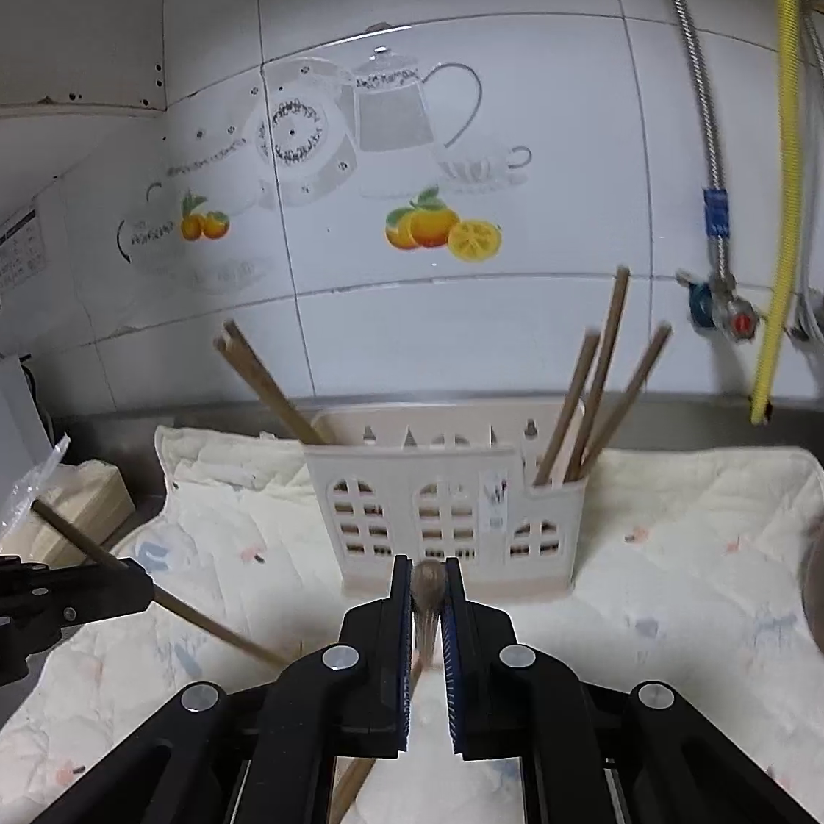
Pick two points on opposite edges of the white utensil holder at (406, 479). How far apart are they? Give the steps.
Real span ≈ 18.6 cm
Opposite edges: (320, 506), (584, 494)
Span in pixels = √((584 − 320)² + (506 − 494)²) = 264 px
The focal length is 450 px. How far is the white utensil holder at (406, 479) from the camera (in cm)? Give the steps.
Depth = focal length × real span ÷ span in pixels = 450 × 18.6 ÷ 264 = 31.7 cm
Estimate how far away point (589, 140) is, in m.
0.287
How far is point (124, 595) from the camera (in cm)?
14.5
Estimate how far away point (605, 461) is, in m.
0.394
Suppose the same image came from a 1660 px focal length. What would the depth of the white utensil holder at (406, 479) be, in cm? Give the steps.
Depth = focal length × real span ÷ span in pixels = 1660 × 18.6 ÷ 264 = 117.0 cm
